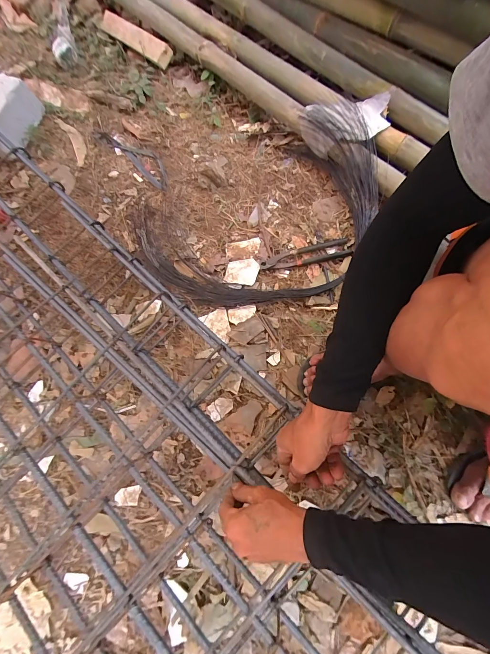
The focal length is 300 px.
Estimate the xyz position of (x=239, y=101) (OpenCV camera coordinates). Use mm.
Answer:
(-13, -633, 803)

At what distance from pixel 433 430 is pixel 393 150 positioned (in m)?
0.621

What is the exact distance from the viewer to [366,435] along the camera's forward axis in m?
0.601

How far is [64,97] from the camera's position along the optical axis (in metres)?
0.817

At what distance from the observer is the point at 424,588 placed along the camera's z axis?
0.938 ft

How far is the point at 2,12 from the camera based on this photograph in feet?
2.947

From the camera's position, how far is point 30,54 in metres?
0.884

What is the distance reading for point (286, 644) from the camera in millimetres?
528

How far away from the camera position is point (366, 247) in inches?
14.00

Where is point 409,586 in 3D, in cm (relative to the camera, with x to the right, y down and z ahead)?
(15.4, 24.1, 29.1)

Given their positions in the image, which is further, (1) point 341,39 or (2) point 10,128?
(2) point 10,128

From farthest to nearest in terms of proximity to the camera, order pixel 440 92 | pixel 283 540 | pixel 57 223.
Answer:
pixel 57 223, pixel 440 92, pixel 283 540

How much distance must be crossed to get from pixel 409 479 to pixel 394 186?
2.006 ft

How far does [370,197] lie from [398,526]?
2.040 ft

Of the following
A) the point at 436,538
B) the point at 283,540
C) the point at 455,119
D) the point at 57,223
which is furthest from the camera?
the point at 57,223

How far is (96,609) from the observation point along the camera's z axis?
560 mm

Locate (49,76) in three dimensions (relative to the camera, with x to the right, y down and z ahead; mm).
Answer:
(-565, -726, 839)

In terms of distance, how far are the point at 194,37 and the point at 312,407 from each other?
38.25 inches

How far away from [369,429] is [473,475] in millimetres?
188

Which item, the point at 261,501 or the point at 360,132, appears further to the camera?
the point at 360,132

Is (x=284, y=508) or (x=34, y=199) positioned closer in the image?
(x=284, y=508)

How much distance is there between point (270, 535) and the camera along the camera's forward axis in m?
0.378

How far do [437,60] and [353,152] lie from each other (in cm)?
24.6
